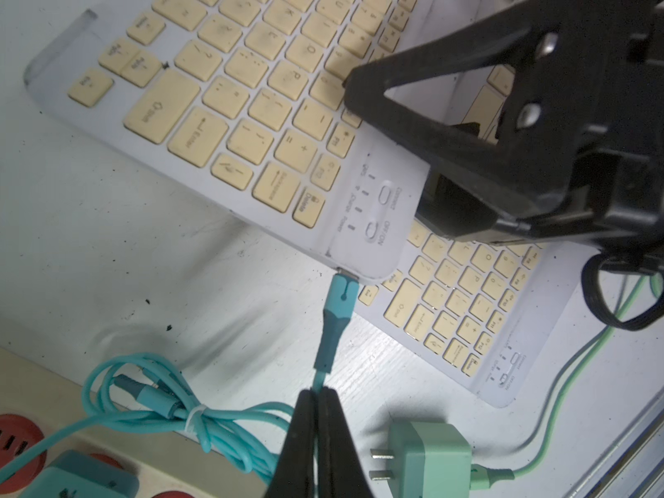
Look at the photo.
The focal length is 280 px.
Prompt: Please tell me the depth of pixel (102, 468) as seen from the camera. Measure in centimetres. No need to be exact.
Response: That's 13 cm.

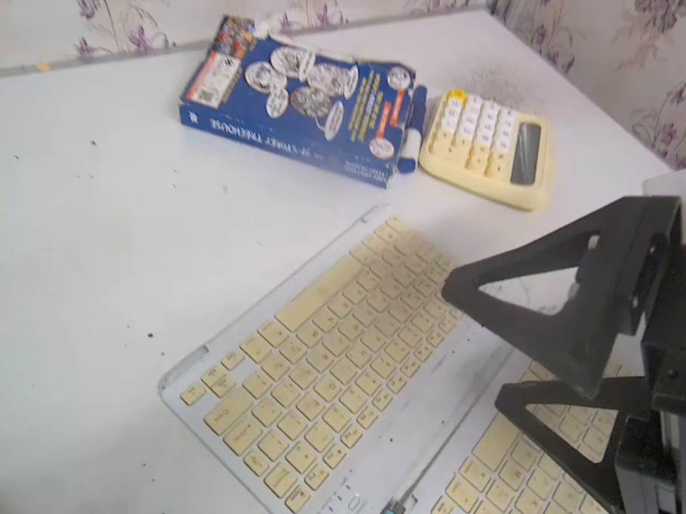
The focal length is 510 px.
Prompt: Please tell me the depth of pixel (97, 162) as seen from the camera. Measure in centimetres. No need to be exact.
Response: That's 43 cm.

